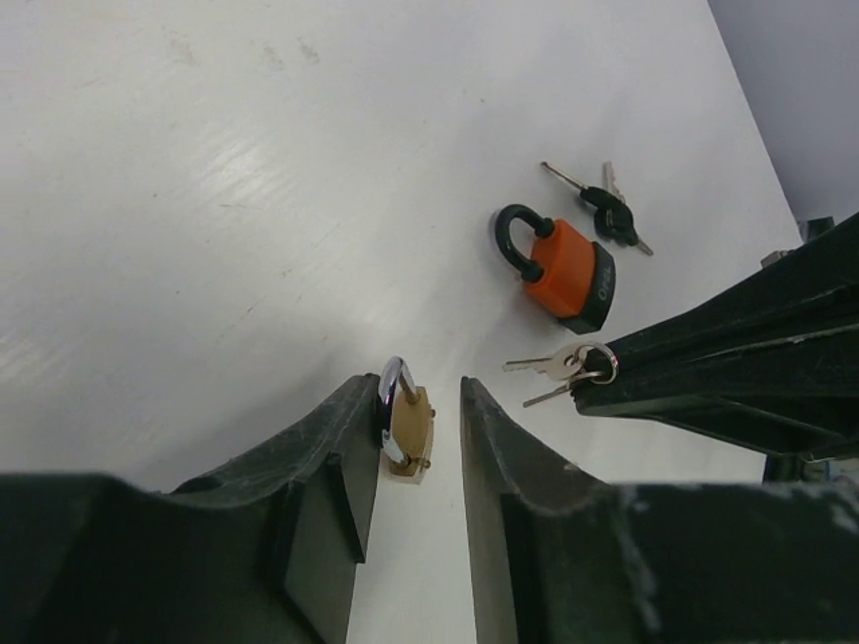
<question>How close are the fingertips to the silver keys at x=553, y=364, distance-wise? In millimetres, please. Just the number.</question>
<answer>49</answer>
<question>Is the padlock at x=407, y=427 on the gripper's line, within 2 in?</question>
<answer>Yep.</answer>
